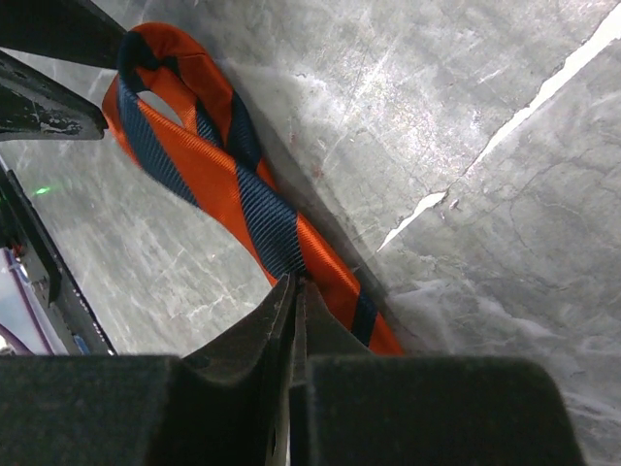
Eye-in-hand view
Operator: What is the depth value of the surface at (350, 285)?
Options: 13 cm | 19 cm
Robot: 13 cm
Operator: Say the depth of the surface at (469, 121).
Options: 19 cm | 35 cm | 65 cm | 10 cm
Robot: 10 cm
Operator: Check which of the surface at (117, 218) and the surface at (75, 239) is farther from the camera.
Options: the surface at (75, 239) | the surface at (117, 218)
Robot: the surface at (75, 239)
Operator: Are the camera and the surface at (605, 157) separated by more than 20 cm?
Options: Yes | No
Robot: No
